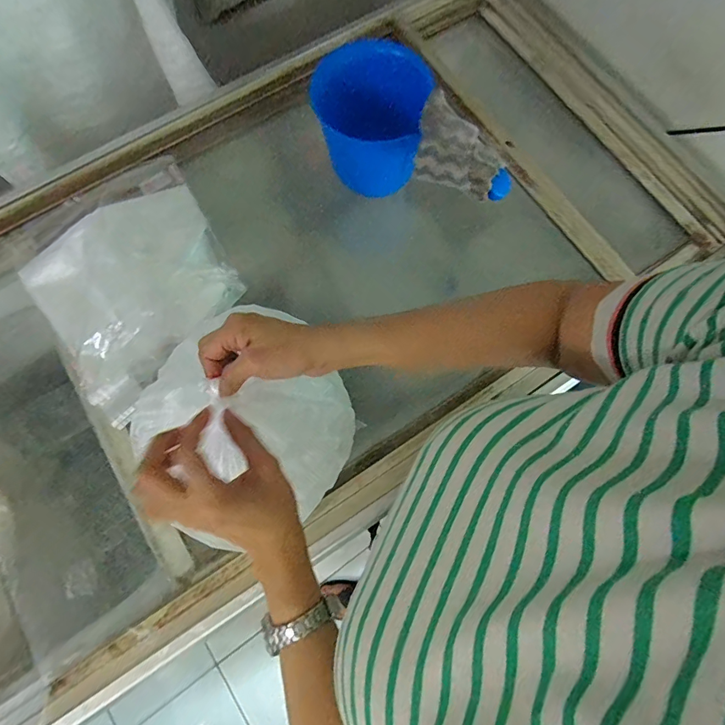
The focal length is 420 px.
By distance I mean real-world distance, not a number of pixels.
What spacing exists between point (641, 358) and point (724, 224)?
22.42 inches

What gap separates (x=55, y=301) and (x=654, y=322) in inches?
26.01

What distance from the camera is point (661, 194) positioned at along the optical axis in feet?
2.162

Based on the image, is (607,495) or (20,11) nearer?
(607,495)

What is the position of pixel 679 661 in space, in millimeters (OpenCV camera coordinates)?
(101, 96, 134)

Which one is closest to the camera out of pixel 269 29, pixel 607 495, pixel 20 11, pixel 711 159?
pixel 607 495

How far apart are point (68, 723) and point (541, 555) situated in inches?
21.72

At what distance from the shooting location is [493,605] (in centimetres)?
19.3

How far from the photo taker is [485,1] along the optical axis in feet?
2.467

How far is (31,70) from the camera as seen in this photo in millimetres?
589

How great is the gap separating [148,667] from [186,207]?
0.566m

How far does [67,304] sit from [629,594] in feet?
2.134

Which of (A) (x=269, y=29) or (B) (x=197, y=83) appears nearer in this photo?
(B) (x=197, y=83)

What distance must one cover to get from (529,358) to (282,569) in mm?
261

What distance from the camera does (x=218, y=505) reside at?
291 millimetres

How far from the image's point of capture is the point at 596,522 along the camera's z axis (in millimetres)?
174

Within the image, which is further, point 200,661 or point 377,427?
point 200,661

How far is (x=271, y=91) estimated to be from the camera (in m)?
0.683

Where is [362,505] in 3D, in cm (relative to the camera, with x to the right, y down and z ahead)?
(0.0, 17.0, 49.7)

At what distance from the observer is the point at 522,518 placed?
204 mm

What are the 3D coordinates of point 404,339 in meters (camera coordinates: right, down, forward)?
(0.035, -0.019, 0.346)

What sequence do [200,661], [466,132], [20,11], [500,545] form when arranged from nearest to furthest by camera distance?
[500,545]
[466,132]
[20,11]
[200,661]

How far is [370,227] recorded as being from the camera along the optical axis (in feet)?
2.780
